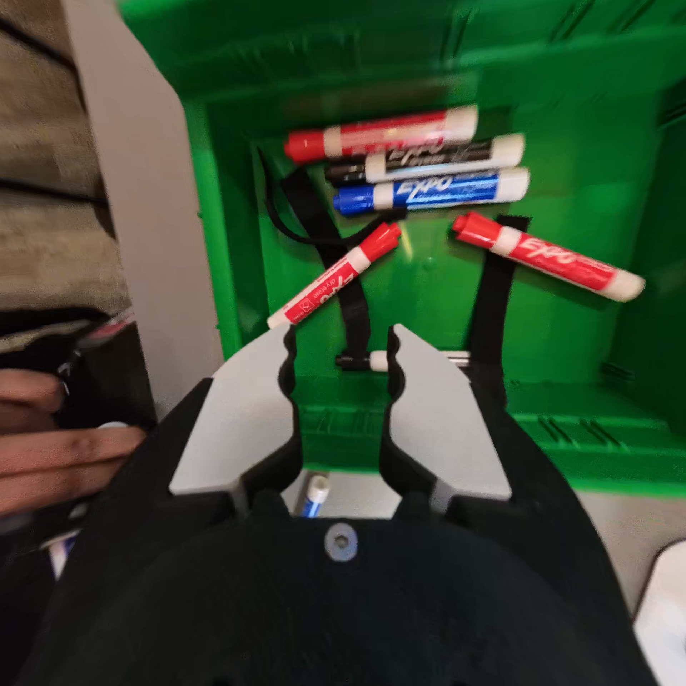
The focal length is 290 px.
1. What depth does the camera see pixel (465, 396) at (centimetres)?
The depth is 8.9 centimetres.
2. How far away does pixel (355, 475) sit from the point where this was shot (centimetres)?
About 27.9 centimetres.
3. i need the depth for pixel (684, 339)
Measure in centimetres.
I'd say 16.1 centimetres.
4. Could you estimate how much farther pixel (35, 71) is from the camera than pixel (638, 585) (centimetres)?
About 64.7 centimetres.
